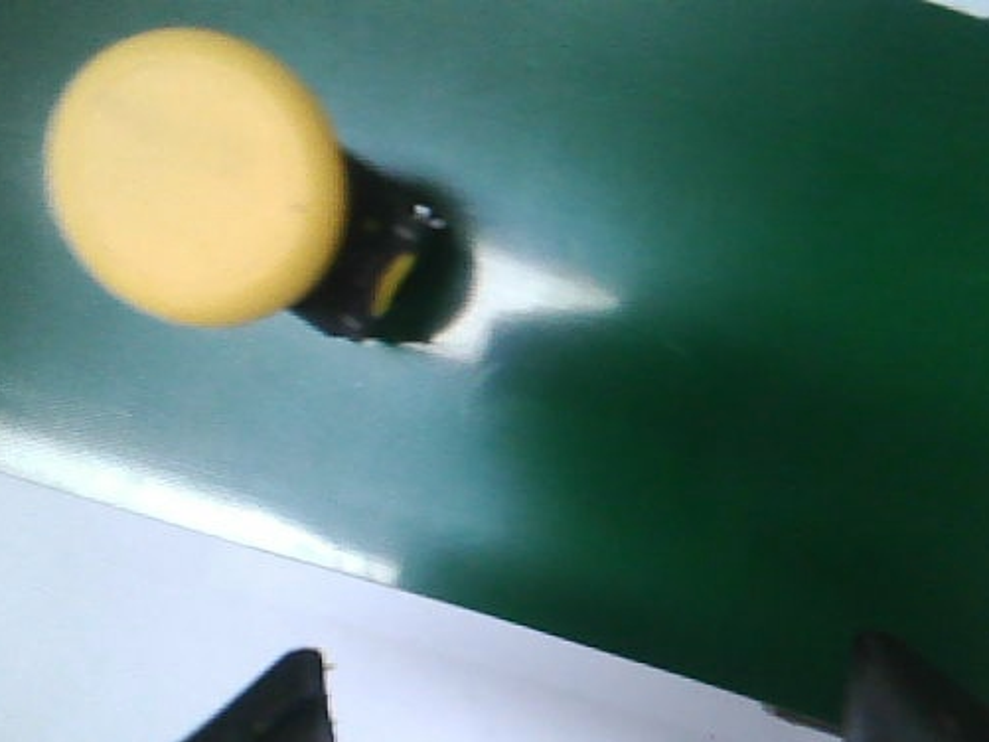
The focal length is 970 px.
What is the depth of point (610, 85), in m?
0.198
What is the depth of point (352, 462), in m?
0.207
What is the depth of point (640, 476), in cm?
20.7
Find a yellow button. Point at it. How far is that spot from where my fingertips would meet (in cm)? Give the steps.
Where the fingertips would meet: at (608, 717), depth ≈ 11.7 cm
Yellow button: at (192, 156), depth ≈ 14.0 cm
Ahead = object depth - fingertip depth = 14.0 - 11.7 = 2.3 cm
Right of the fingertips ≈ -5.9 cm
Down from the fingertips ≈ -7.4 cm
Straight-line distance = √(ahead² + right² + down²) = √(2.3² + (-5.9)² + (-7.4)²) = 9.7 cm
